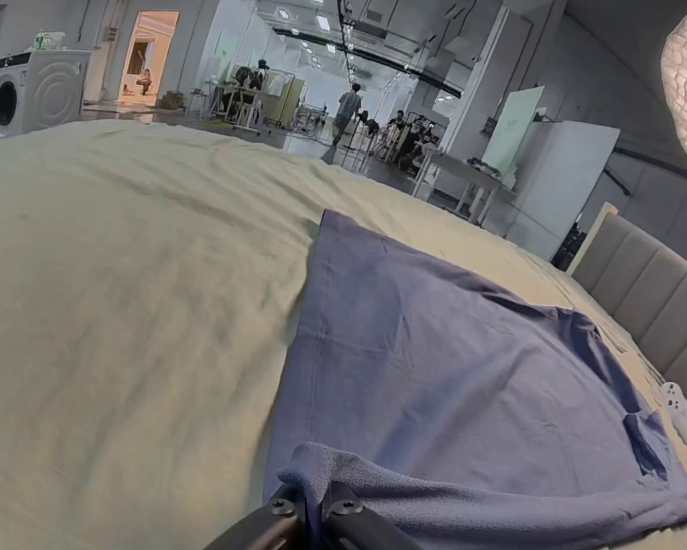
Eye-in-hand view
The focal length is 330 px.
- Tell which is farther away: pixel (x=353, y=57) or pixel (x=440, y=357).
- pixel (x=353, y=57)
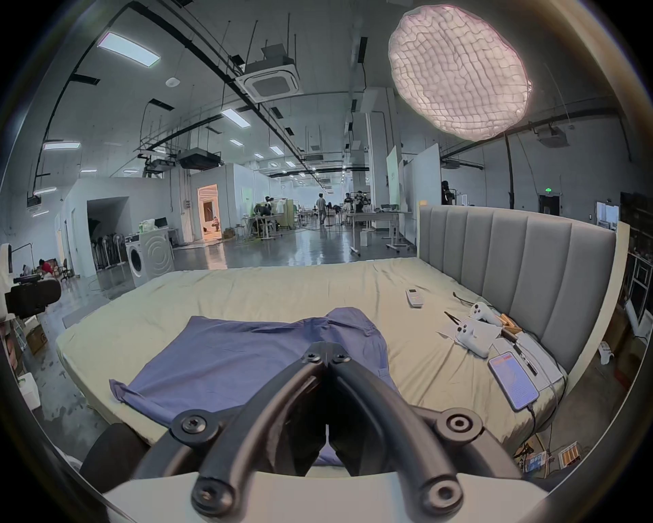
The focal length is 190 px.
- Tell which is farther away: pixel (x=250, y=224) or pixel (x=423, y=157).
- pixel (x=250, y=224)
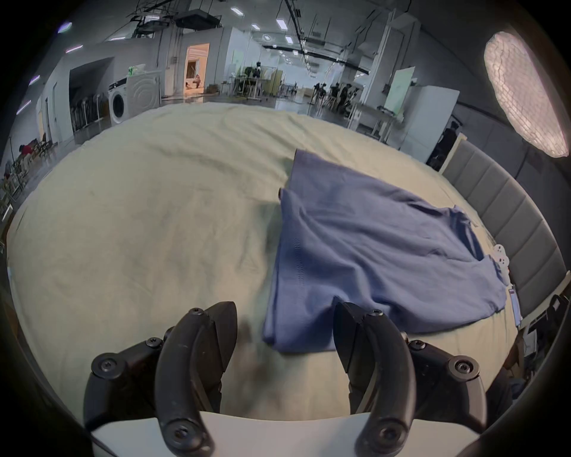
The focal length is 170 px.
- Tell which is farther away: pixel (x=217, y=109) or pixel (x=397, y=128).
- pixel (x=397, y=128)
